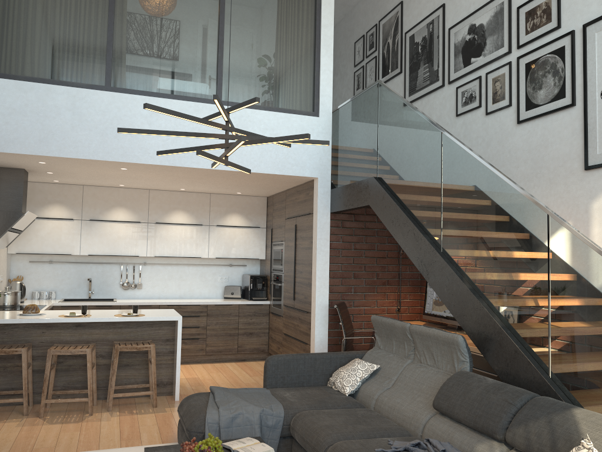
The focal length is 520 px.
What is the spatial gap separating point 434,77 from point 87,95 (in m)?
3.88

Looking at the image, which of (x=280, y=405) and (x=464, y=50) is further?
(x=464, y=50)

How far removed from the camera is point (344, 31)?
882cm

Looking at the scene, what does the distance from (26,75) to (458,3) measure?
461 cm

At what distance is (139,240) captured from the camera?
7.25m

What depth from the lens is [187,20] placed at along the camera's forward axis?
5.60m

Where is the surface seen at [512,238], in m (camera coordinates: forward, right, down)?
(3.30, 1.34, 0.08)

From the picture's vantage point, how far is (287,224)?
6.94 m

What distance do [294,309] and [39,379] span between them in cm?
290

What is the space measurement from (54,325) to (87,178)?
2039mm

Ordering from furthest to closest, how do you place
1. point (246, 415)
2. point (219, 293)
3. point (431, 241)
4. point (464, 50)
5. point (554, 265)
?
1. point (219, 293)
2. point (464, 50)
3. point (431, 241)
4. point (246, 415)
5. point (554, 265)

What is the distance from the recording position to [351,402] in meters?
3.89

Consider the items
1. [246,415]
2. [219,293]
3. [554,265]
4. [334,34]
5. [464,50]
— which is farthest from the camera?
[334,34]

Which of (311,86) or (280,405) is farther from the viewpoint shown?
(311,86)

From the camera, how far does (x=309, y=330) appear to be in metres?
6.01

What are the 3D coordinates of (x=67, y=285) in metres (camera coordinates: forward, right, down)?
(7.20, -3.22, 0.82)

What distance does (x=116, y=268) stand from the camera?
743 cm

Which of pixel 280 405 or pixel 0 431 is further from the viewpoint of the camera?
pixel 0 431

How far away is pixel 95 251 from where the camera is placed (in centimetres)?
705

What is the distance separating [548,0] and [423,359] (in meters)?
3.31

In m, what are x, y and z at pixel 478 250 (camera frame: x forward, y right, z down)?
(3.60, 1.23, 0.17)

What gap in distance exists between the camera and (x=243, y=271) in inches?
317

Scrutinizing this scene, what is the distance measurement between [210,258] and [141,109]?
9.18ft
